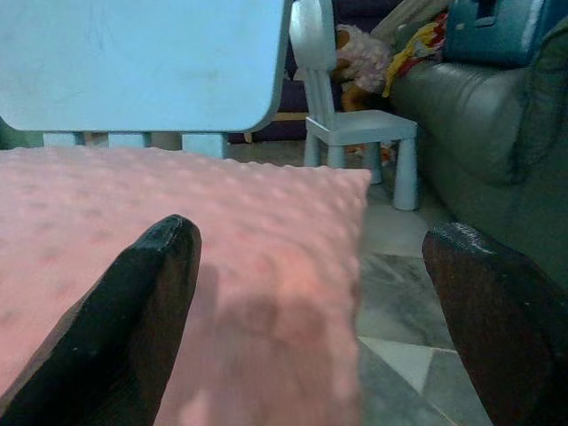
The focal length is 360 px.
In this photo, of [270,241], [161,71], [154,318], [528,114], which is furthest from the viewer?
[528,114]

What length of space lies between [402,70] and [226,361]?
149.9cm

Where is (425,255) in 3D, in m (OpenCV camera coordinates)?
(0.042, 0.013, 0.106)

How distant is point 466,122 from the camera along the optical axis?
819 mm

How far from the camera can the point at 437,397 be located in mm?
613

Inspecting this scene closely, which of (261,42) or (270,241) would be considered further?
(261,42)

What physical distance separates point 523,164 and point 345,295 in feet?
2.15

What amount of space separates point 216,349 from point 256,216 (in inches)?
4.14

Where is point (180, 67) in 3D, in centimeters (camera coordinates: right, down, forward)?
(-9.7, -13.5, 34.0)

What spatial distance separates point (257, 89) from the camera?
0.33 meters

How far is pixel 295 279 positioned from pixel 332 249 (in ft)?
0.13

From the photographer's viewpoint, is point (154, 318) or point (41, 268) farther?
point (41, 268)

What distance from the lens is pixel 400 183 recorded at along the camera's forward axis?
1.14 metres

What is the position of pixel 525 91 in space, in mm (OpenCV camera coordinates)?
(434, -210, 638)

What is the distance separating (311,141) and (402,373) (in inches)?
33.86

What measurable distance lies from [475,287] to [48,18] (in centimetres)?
45.8

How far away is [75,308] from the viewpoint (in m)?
0.06

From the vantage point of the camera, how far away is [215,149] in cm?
35.4

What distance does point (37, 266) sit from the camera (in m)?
0.17

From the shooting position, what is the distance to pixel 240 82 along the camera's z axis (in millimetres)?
327

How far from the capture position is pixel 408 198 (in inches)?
45.19

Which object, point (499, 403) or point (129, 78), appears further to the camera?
point (129, 78)

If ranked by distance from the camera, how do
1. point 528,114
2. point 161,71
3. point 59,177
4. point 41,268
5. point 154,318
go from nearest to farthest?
point 154,318, point 41,268, point 59,177, point 161,71, point 528,114
